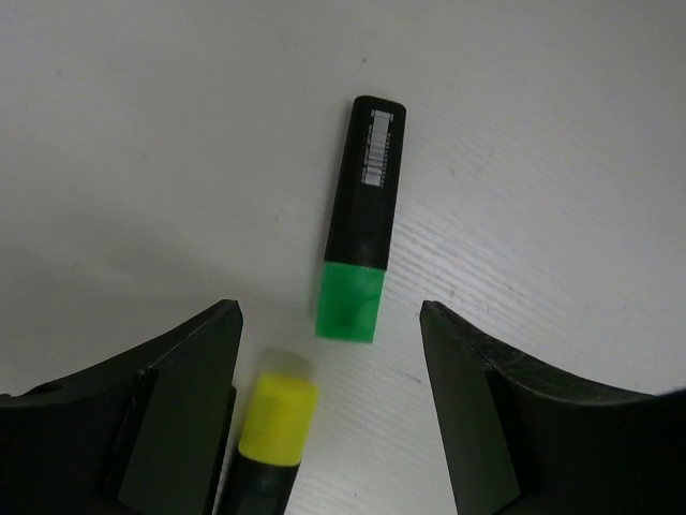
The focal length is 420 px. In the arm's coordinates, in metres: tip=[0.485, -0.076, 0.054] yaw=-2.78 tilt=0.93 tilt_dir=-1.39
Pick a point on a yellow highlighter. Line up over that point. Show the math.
Yellow highlighter: at (263, 471)
Spot straight below the gripper: (318, 303)
Error right in the image ≈ -0.023 m
Error up in the image ≈ -0.067 m
Image right, in the arm's axes = (cos(yaw), sin(yaw)) = (cos(-2.78), sin(-2.78)) = (-0.935, -0.354)
Image up, in the arm's axes = (-sin(yaw), cos(yaw)) = (0.354, -0.935)
Move = error right × image right + error up × image up = -0.023 × (-0.935, -0.354) + (-0.067) × (0.354, -0.935) = (-0.002, 0.071) m
New position = tip + move = (0.485, -0.076) + (-0.002, 0.071) = (0.483, -0.005) m
Length of the move = √((-0.002)² + 0.071²) = 0.071 m
Lined up before moving (within 0.02 m)? 0.071 ≥ 0.02, so no
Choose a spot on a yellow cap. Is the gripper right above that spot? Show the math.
Yellow cap: at (284, 401)
Spot straight below the gripper: (318, 303)
Error right in the image ≈ -0.014 m
Error up in the image ≈ -0.040 m
Image right, in the arm's axes = (cos(yaw), sin(yaw)) = (cos(-2.78), sin(-2.78)) = (-0.935, -0.354)
Image up, in the arm's axes = (-sin(yaw), cos(yaw)) = (0.354, -0.935)
Move = error right × image right + error up × image up = -0.014 × (-0.935, -0.354) + (-0.040) × (0.354, -0.935) = (-0.001, 0.042) m
New position = tip + move = (0.485, -0.076) + (-0.001, 0.042) = (0.484, -0.034) m
Length of the move = √((-0.001)² + 0.042²) = 0.042 m
Lined up (within 0.02 m)? 0.042 ≥ 0.02, so no
